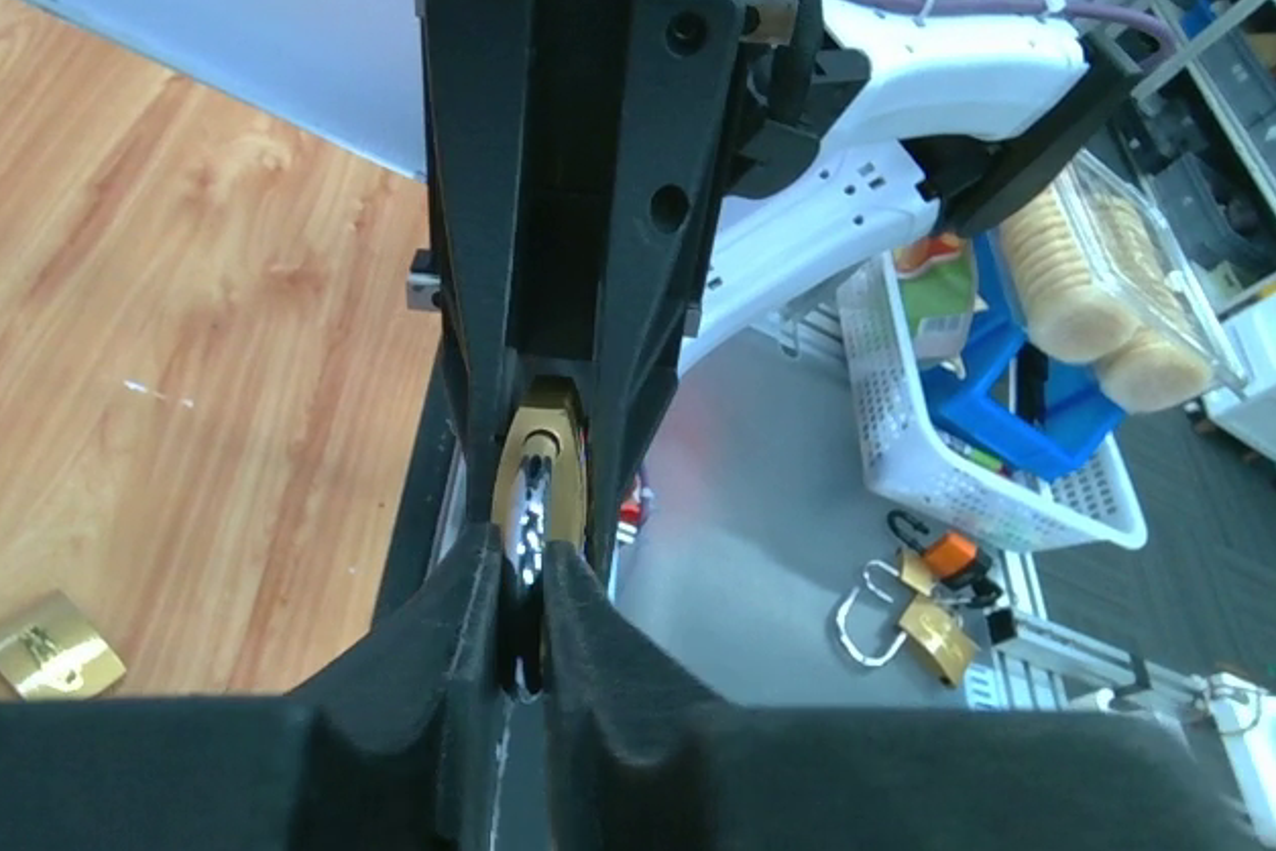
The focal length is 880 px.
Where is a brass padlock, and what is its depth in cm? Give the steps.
Location: (937, 640)
Edge pixels: (905, 606), (966, 667)
Size in pixels = √((966 - 905)² + (667 - 606)²) = 86 px
True size ≈ 6.8 cm
Depth = focal length · true size / size in pixels = 880 · 6.8 / 86 = 69.6 cm
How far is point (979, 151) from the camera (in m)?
0.456
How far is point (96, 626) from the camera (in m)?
0.462
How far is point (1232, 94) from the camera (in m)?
4.067
